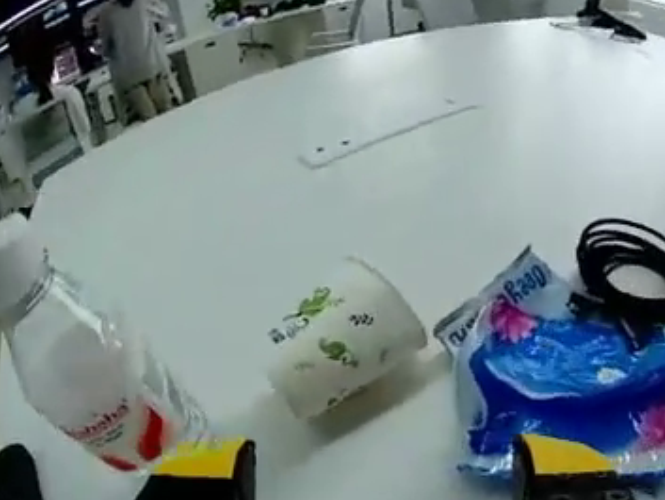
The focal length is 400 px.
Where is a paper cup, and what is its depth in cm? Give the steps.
Location: (355, 325)
Endpoints: (279, 391), (396, 293)
Apparent span = sqrt((396 - 279)^2 + (391 - 293)^2) = 153 px
True span ≈ 8.0 cm
Depth = focal length * true span / apparent span = 400 * 8.0 / 153 = 20.9 cm
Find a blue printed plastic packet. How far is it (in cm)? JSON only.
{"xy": [543, 370], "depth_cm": 19.5}
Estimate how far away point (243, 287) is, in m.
0.32
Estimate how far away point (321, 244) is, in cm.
34.7
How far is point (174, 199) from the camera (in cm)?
45.3
